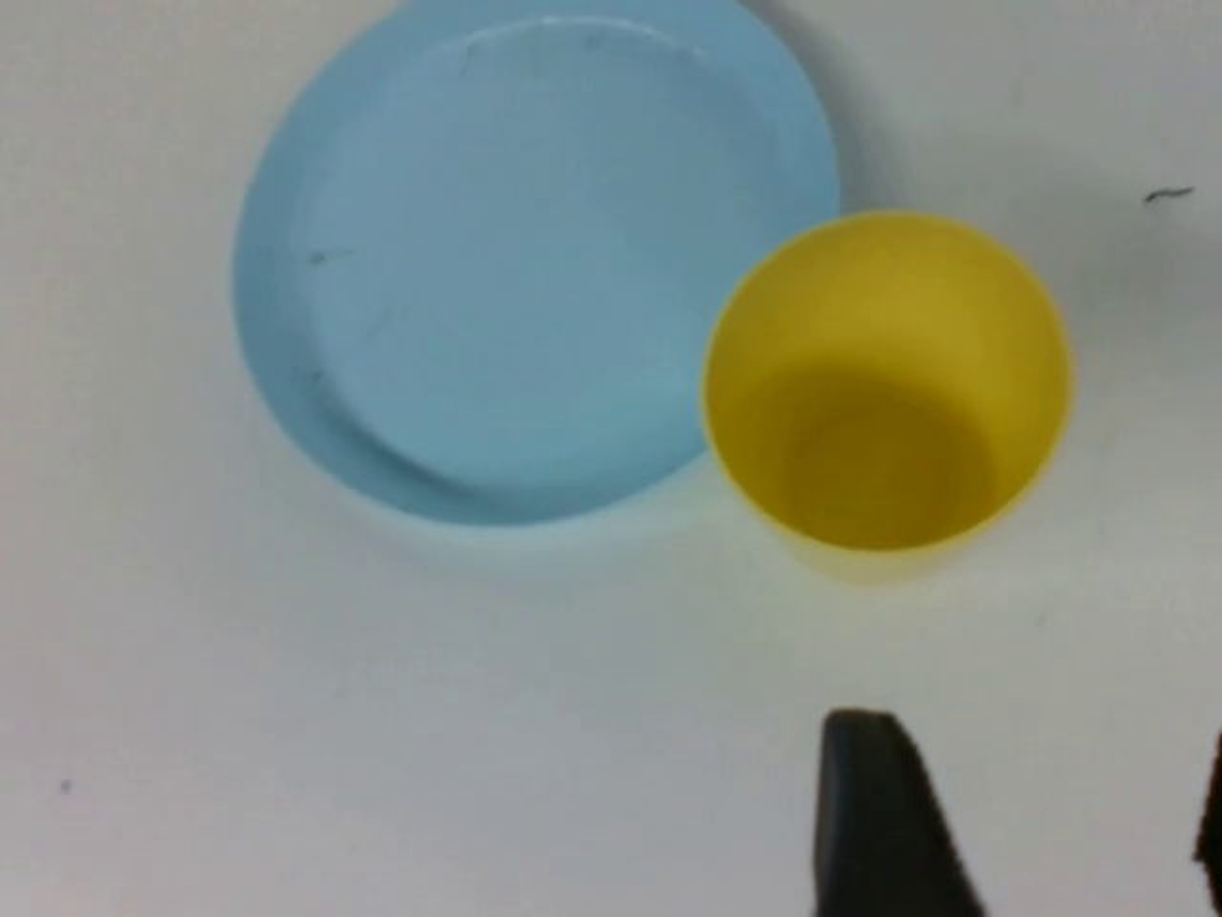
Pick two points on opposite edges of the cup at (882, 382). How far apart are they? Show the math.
Actual size ≈ 8.4 cm
Edges: (703, 382), (1074, 382)
Apparent size = 1074 - 703 = 371 px
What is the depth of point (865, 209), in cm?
35.8
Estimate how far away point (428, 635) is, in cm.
34.9
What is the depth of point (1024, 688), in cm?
31.0
